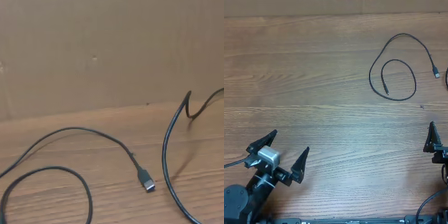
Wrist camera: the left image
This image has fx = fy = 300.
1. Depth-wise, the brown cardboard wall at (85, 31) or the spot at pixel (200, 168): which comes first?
spot at pixel (200, 168)
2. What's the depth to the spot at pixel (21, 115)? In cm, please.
63.2
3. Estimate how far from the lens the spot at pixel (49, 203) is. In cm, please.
37.4
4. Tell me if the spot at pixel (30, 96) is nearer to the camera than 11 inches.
No.
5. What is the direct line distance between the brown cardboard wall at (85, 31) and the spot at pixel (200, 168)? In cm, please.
33.3
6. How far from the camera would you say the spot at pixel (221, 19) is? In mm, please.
579
